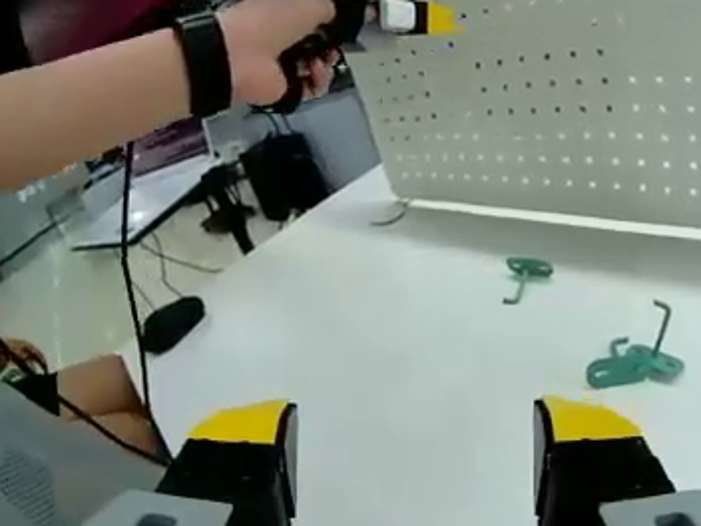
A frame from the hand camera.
<question>Work out how far the point at (666, 164) is from the white table near (371, 353). (in inches) Leave out the unit.</question>
<answer>12.2</answer>
<question>checking depth order, the point at (106, 329) or the white table near (371, 353) nearer the camera?</question>
<answer>white table near (371, 353)</answer>
<question>What's the range from the camera to the point at (666, 164) (inches)? Leave out the unit.</question>
<answer>11.1</answer>
